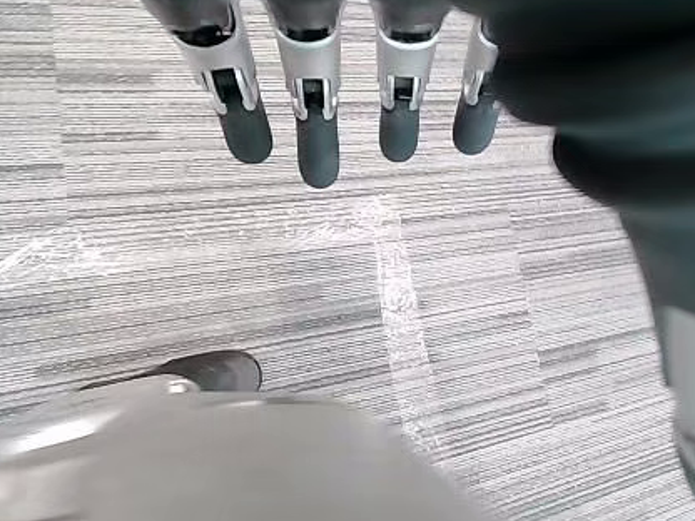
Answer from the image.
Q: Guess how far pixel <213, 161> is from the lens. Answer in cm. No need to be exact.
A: 54cm
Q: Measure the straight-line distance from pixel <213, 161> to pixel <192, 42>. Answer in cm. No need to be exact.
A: 45cm
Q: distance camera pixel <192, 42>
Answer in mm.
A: 115mm
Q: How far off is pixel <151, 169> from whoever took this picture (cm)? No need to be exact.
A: 52cm
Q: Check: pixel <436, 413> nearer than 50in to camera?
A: yes
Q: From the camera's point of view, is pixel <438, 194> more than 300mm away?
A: yes
